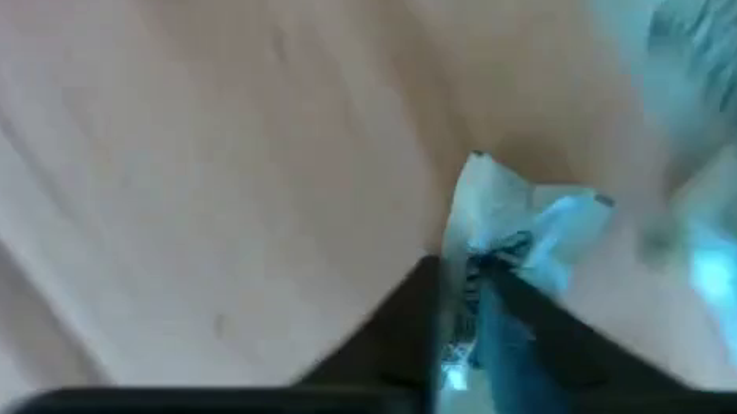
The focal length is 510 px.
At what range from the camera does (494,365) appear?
9.0cm

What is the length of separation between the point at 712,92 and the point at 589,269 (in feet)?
0.115

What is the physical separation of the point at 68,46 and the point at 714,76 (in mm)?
101

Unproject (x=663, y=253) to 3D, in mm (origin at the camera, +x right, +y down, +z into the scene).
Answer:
(52, 8, 85)

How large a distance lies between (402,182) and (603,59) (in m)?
0.038

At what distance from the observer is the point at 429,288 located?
0.087 meters

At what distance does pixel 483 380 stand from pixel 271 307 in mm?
42

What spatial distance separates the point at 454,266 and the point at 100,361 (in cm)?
7.0

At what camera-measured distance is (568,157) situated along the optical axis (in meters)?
0.082

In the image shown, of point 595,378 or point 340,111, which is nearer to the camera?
point 595,378

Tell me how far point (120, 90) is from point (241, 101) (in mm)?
18

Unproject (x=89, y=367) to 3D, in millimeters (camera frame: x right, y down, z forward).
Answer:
(-53, 31, 103)

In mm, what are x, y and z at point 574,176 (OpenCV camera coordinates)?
(35, -5, 83)

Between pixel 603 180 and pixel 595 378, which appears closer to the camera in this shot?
pixel 595 378

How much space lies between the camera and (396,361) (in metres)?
0.065

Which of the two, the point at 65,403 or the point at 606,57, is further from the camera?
the point at 606,57

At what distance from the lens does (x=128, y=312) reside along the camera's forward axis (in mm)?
99

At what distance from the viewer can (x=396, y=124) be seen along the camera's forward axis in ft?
0.272

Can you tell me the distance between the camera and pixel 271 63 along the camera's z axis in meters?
0.082

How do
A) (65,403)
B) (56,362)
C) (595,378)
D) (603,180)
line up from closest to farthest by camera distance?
(65,403)
(595,378)
(603,180)
(56,362)

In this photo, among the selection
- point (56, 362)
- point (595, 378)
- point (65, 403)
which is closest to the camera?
point (65, 403)

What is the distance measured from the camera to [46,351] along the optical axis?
104 mm

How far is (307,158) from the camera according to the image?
0.284ft
